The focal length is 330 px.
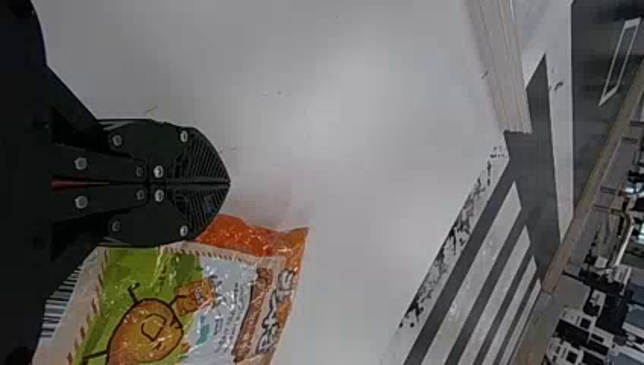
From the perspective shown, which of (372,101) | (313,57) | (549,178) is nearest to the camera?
(313,57)

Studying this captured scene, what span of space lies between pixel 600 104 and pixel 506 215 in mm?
3098

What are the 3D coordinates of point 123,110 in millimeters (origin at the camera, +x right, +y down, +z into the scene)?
(-115, -40, 185)

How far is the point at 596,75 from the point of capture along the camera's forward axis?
405.3 cm

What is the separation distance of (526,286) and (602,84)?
9.589ft

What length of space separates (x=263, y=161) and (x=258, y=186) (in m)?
0.019

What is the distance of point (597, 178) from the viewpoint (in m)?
5.596

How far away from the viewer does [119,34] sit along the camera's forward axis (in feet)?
0.573

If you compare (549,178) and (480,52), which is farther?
(549,178)

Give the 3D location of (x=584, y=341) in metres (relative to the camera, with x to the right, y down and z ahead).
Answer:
(5.387, 3.364, 6.865)

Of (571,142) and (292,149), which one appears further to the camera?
(571,142)

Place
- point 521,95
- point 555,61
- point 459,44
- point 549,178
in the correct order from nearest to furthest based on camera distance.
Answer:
point 459,44 → point 521,95 → point 555,61 → point 549,178

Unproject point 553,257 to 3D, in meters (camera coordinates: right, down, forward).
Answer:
(3.664, 1.241, 5.293)

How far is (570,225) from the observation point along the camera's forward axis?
5.524 metres

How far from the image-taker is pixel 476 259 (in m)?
2.838

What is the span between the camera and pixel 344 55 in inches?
11.15

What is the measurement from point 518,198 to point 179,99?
3.608 meters

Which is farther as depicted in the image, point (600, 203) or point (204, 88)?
point (600, 203)

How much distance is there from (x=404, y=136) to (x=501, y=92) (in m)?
0.222

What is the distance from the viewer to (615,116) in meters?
5.847

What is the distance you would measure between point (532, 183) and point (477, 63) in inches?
139.36

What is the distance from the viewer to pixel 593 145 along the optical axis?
16.732ft

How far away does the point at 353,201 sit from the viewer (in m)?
0.341
